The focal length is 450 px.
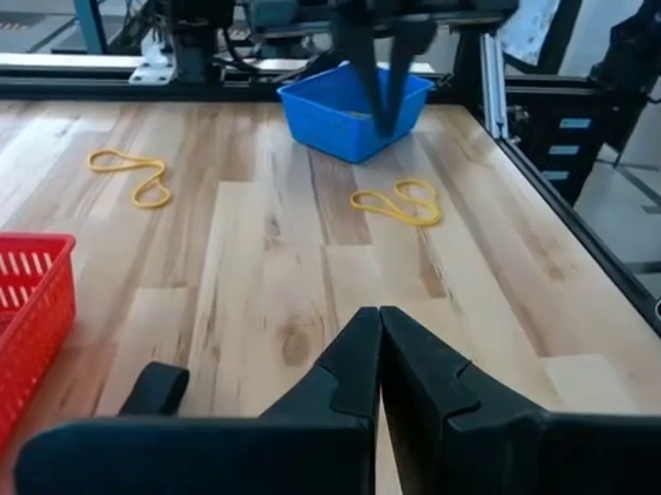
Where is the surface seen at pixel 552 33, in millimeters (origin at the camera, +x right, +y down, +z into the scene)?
(1492, -1437, 2938)

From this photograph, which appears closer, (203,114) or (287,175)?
(287,175)

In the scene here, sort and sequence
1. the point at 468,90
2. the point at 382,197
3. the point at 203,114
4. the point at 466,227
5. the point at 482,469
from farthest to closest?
the point at 468,90, the point at 203,114, the point at 382,197, the point at 466,227, the point at 482,469

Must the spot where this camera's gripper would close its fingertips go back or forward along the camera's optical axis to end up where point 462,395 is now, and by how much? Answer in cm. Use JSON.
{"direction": "back", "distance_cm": 4.6}

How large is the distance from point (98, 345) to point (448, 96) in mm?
530

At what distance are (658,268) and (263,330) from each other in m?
1.904

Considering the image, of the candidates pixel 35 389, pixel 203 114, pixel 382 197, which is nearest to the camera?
pixel 35 389

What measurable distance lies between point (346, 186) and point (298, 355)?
0.207 m

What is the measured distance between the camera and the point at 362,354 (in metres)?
0.077

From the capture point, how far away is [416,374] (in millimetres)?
71

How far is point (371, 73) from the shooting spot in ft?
1.032

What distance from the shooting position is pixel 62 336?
10.83 inches

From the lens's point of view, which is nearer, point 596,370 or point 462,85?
point 596,370

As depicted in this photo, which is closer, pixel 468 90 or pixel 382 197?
pixel 382 197

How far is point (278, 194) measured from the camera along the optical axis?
1.378 ft

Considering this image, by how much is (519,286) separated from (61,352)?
1.031ft

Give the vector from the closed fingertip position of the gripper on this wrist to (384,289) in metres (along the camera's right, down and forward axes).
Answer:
(0.027, 0.011, 0.217)

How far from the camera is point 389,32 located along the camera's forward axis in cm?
33.4

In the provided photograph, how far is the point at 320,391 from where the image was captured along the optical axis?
0.064 meters

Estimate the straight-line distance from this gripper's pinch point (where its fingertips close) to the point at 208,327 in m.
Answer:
0.206

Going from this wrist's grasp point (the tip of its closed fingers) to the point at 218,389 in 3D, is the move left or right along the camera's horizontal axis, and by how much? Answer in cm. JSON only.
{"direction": "left", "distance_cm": 7.7}

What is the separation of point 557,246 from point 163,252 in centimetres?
32.4

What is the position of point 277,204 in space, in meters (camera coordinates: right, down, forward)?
(-0.048, -0.039, 0.407)

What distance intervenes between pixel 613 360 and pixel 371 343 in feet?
0.890

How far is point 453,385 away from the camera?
0.215 feet

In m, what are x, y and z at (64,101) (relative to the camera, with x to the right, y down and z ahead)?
(-0.333, -0.184, 0.563)

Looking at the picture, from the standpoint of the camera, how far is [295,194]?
0.421 m
